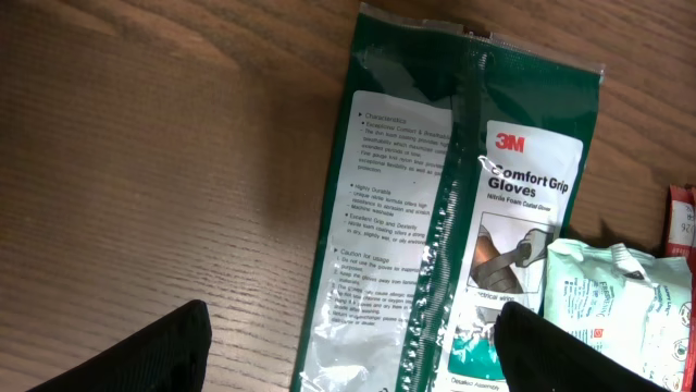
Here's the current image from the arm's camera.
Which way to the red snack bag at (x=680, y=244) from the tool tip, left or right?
right

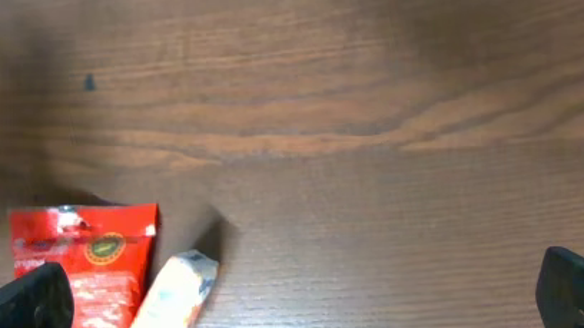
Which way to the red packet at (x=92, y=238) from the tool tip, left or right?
left

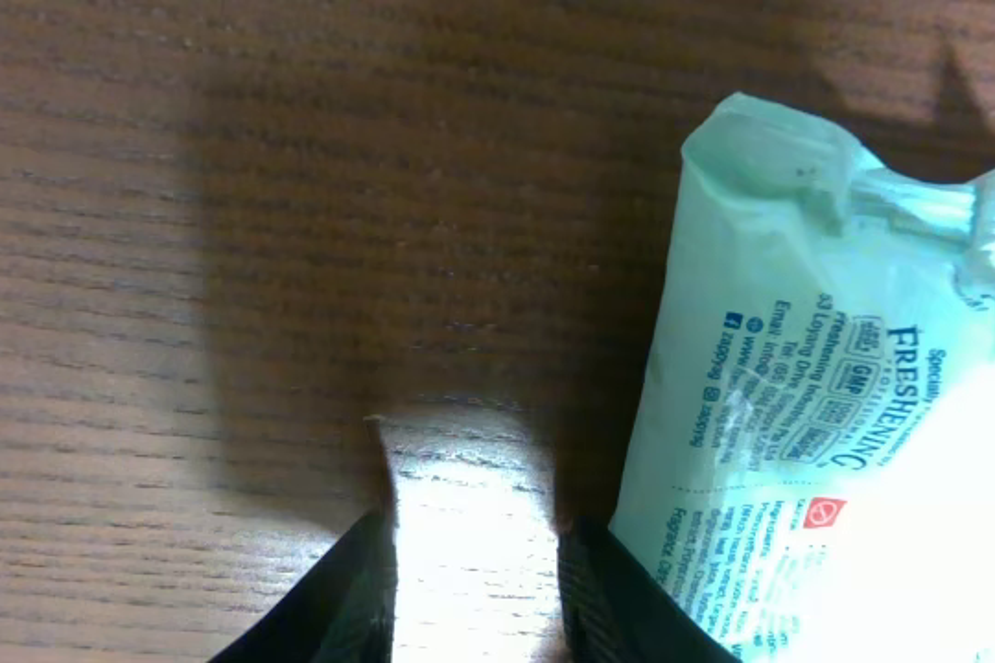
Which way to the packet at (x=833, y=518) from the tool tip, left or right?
right

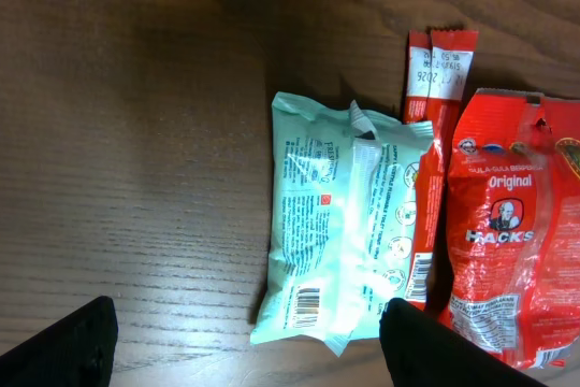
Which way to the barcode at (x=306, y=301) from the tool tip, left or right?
right

